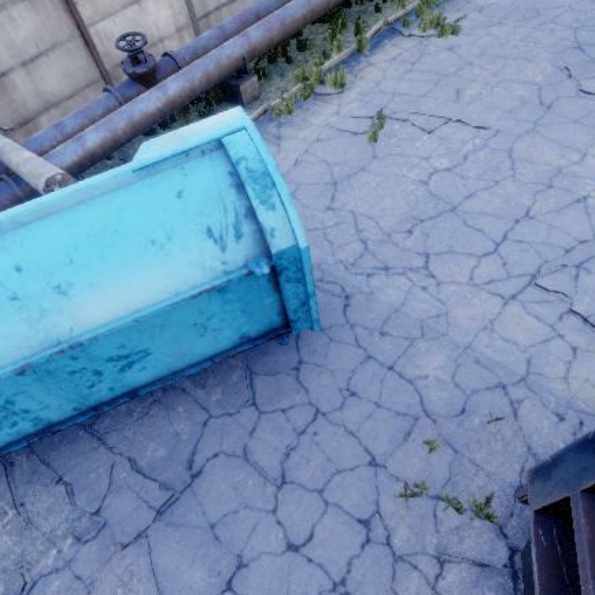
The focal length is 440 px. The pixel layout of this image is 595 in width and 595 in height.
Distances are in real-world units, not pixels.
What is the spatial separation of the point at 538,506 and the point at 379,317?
10.3ft

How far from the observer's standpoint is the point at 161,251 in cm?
420

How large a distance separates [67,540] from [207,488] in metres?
1.72

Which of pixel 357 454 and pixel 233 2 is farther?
pixel 233 2

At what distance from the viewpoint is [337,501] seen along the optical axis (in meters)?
4.74

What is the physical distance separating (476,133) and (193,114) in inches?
252

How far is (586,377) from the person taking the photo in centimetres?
524

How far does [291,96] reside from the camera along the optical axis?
32.5 ft

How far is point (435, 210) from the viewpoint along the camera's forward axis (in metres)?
7.40

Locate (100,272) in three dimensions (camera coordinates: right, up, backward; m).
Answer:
(-1.87, 0.23, -4.12)

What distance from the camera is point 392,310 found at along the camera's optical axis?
6.26 m

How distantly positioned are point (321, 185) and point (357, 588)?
252 inches

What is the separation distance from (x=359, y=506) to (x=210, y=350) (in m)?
2.46

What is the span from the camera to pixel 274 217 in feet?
13.9

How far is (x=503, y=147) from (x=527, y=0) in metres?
6.16

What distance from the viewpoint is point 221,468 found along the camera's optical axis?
5.17 m

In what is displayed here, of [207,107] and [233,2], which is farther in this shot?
[233,2]

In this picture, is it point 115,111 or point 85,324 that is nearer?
point 85,324

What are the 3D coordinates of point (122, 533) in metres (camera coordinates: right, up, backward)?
(-2.00, -2.71, -4.80)

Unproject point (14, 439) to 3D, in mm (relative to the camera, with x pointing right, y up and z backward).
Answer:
(-3350, -1686, -4987)

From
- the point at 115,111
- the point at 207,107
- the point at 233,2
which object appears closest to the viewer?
the point at 115,111

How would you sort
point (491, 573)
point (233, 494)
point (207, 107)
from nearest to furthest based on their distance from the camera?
point (491, 573)
point (233, 494)
point (207, 107)

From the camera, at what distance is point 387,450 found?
5025 mm
